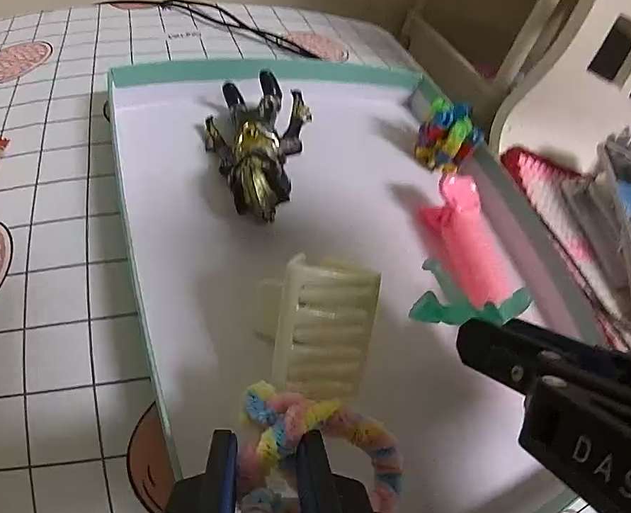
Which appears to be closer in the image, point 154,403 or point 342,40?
point 154,403

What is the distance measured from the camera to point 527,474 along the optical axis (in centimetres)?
17.3

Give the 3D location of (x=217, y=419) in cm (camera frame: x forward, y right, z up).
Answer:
(15.0, -3.6, -6.0)

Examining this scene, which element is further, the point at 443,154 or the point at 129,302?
the point at 443,154

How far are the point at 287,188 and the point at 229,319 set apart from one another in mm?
64

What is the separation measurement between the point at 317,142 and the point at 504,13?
1.674 ft

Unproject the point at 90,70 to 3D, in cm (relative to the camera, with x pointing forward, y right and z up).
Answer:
(26.8, -15.6, 14.4)

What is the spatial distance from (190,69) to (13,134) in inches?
4.53

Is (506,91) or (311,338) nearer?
(311,338)

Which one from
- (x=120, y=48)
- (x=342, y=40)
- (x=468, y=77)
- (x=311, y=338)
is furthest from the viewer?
(x=468, y=77)

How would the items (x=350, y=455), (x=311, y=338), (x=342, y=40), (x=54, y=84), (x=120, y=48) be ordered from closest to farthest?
(x=311, y=338) → (x=350, y=455) → (x=54, y=84) → (x=120, y=48) → (x=342, y=40)

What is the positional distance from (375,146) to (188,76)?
127 mm

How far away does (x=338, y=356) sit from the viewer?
13.6 cm

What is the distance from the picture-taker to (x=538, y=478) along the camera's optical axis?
0.174 meters

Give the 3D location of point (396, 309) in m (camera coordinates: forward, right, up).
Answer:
(0.205, 0.039, -0.024)

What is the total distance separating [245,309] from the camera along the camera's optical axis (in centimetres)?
18.1

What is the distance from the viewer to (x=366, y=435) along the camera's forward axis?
0.117 metres

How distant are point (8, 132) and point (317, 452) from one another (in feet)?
0.830

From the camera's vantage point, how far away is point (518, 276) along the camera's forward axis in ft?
0.829

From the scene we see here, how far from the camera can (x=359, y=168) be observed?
10.24 inches

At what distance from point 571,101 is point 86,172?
0.384 metres

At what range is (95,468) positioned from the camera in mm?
125

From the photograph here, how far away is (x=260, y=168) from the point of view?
0.187 m
